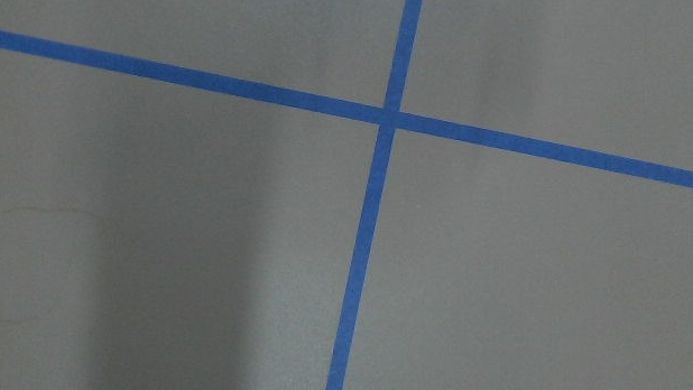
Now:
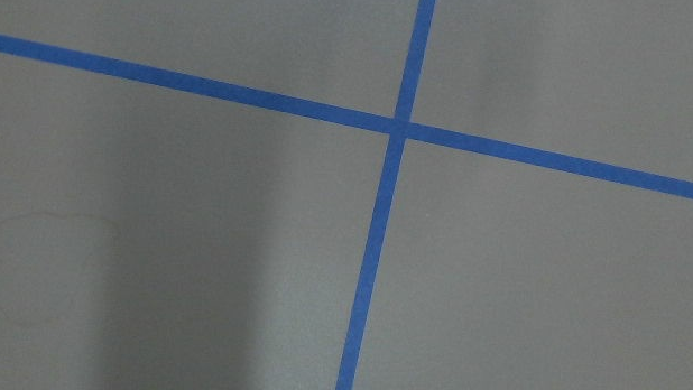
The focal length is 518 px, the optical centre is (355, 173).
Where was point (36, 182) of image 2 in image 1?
[19, 176]
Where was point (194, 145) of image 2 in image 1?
[180, 137]
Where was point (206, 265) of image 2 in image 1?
[194, 259]
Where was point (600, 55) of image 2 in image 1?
[593, 41]
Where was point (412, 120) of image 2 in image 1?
[402, 110]
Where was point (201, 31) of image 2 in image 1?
[185, 21]
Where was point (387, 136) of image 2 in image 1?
[376, 126]
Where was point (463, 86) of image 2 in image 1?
[454, 75]
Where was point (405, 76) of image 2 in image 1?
[394, 65]
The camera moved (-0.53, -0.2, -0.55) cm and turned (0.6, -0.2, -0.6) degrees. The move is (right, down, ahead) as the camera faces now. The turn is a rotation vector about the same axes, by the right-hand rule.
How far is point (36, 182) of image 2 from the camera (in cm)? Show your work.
In image 1: (19, 176)
Lens distortion: small
With the camera's turn undone = (19, 176) rotated by (-0.6, 0.2, 0.6) degrees = (21, 178)
Shift in x = 21 - 36 = -15 px
Pixels from centre = 21 - 355 = -334 px
Depth = (focal length · move right - pixels from centre · move ahead) / shift = (518 · (-0.53) - (-334) · (-0.55)) / (-15) = (-274.54 - 183.7) / (-15) = -458.24 / (-15) = 30.5 cm
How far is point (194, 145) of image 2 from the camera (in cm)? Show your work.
In image 1: (180, 137)
Lens distortion: small
With the camera's turn undone = (180, 137) rotated by (-0.6, 0.2, 0.6) degrees = (182, 141)
Shift in x = 182 - 194 = -12 px
Pixels from centre = 182 - 355 = -173 px
Depth = (focal length · move right - pixels from centre · move ahead) / shift = (518 · (-0.53) - (-173) · (-0.55)) / (-12) = (-274.54 - 95.15) / (-12) = -369.69 / (-12) = 30.8 cm
